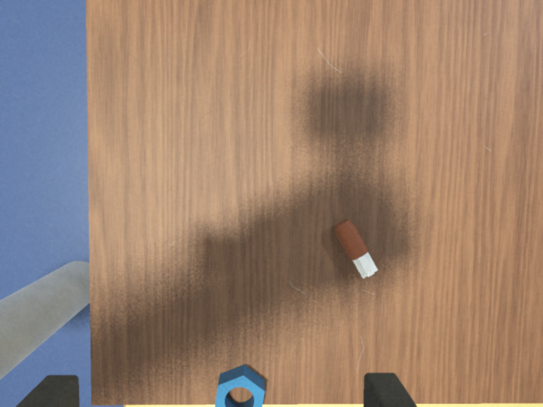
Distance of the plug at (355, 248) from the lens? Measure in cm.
30.7 cm

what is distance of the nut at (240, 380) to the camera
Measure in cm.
30.6 cm

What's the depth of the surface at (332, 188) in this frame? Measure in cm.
31.4 cm

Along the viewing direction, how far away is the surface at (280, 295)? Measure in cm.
31.9 cm

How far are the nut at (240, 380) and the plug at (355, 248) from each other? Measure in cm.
11.9 cm

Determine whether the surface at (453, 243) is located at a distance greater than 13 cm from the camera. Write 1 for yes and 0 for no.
1

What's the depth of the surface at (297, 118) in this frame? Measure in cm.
30.9 cm

